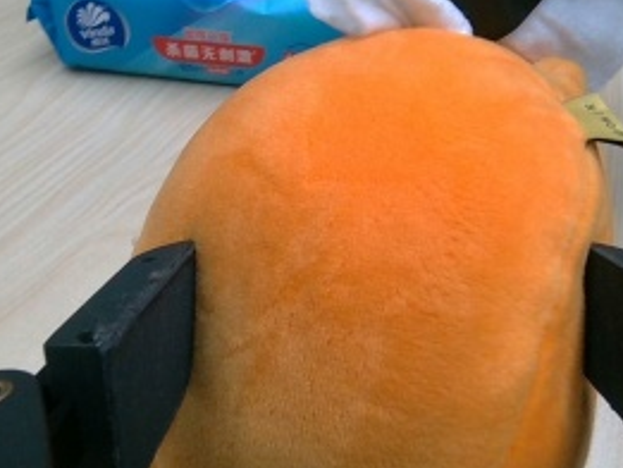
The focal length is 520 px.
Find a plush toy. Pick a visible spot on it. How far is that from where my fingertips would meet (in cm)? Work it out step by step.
Where the fingertips would meet: pixel (385, 271), depth ≈ 11.4 cm
Plush toy: pixel (380, 194), depth ≈ 8.1 cm
Ahead = object depth − fingertip depth = 8.1 − 11.4 = -3.3 cm
Right of the fingertips ≈ -0.3 cm
Down from the fingertips ≈ -1.4 cm
Total distance = √(ahead² + right² + down²) = √((-3.3)² + (-0.3)² + (-1.4)²) = 3.6 cm
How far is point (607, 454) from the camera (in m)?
0.17
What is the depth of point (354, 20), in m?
0.11
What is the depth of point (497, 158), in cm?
8.2
